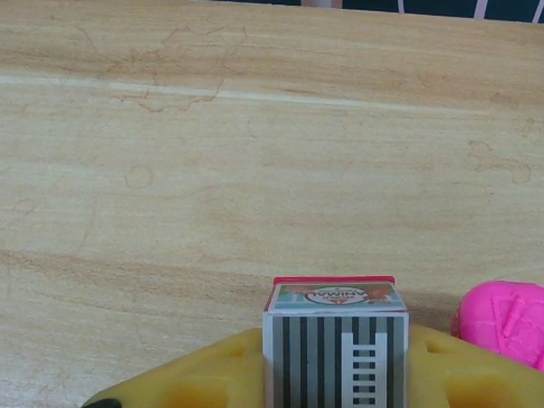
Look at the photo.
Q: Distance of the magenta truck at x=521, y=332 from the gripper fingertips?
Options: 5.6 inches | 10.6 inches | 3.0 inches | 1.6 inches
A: 1.6 inches
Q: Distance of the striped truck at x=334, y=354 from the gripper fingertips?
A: 0.6 inches.
